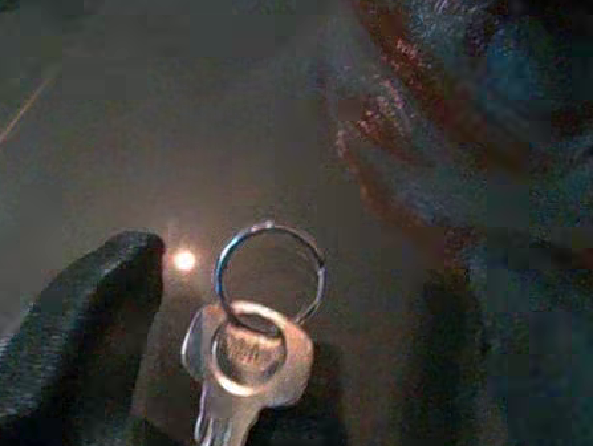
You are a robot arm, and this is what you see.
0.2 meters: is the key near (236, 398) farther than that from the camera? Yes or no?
No
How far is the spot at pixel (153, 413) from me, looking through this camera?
0.113 meters
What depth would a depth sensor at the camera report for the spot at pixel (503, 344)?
0.092 meters
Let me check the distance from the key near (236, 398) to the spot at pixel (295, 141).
0.075 meters
